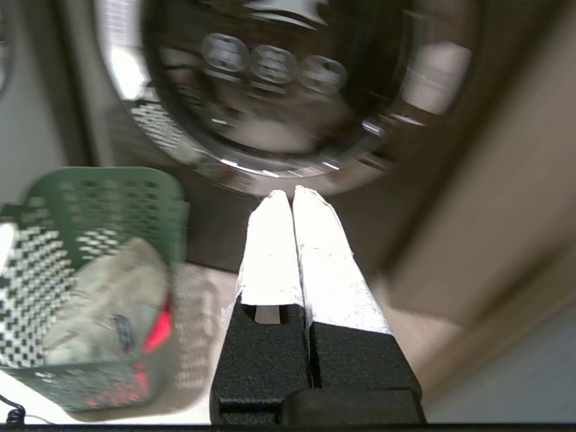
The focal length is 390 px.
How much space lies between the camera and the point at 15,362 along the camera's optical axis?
1.997 feet

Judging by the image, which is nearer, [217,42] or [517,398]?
[517,398]

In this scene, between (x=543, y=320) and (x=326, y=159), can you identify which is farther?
(x=326, y=159)

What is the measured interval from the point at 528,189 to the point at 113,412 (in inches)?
35.68

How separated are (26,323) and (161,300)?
24.9cm

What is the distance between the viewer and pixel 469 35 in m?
0.581

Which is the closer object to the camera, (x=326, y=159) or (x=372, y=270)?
(x=326, y=159)

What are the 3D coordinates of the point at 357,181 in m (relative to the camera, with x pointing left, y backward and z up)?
(-0.134, -0.772, 0.068)

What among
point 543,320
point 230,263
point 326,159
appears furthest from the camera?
point 230,263

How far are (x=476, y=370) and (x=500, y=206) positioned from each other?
0.465 meters

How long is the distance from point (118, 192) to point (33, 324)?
296 millimetres

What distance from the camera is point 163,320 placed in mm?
767

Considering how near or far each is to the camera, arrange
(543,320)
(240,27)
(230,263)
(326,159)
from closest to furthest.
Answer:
(543,320), (240,27), (326,159), (230,263)

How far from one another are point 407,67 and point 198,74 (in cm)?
33.9

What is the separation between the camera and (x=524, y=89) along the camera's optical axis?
64.4cm

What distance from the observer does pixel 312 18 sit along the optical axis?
0.578 meters

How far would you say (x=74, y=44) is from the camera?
64.3cm

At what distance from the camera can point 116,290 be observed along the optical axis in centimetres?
76.4

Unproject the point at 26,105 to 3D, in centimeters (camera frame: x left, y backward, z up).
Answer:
(52.0, -72.7, 21.9)

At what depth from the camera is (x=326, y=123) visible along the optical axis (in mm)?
703

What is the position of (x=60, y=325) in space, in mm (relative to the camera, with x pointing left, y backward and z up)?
(418, -679, -202)

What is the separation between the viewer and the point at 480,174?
74.5 cm

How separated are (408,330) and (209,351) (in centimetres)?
52.3
